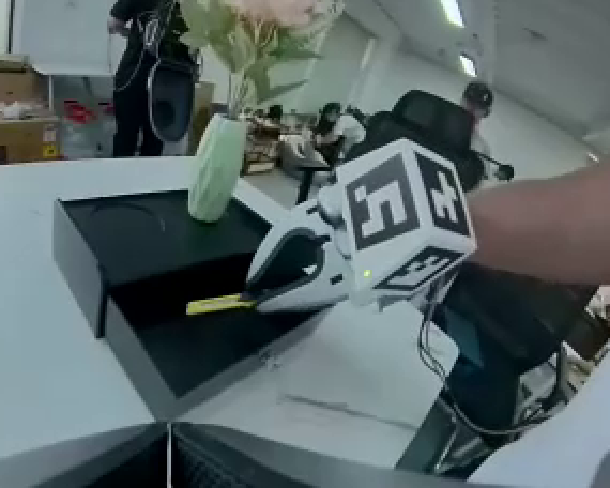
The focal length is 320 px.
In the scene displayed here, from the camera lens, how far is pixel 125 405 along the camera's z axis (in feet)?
0.71

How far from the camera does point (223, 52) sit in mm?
311

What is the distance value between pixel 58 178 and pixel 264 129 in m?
3.97

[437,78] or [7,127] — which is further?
[437,78]

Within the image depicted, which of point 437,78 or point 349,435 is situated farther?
point 437,78

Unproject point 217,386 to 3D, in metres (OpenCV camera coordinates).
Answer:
(-0.067, 0.121, 0.252)

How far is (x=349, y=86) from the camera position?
17.973ft

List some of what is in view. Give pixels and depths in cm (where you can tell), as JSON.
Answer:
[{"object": "person", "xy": [150, 43], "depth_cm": 150.0}, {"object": "knife", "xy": [219, 305]}, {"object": "tray", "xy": [183, 330], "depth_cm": 30.6}]

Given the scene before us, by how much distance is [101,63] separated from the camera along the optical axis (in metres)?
2.05

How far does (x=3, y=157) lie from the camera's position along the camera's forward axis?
1271 mm

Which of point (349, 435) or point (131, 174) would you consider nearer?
point (349, 435)

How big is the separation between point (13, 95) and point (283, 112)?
366.1 cm

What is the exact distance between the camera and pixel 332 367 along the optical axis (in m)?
0.38

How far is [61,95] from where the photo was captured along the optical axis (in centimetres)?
164.2

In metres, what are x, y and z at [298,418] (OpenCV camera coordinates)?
(0.003, 0.167, 0.298)

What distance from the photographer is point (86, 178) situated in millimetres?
481

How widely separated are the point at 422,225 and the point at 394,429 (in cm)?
25.1

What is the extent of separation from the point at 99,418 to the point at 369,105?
620.8 cm
